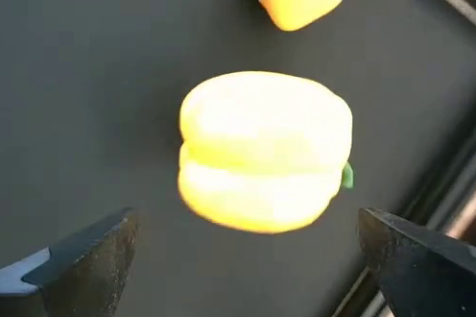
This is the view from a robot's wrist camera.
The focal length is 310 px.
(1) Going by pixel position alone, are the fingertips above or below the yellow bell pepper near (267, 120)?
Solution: below
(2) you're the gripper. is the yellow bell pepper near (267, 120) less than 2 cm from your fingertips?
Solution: no
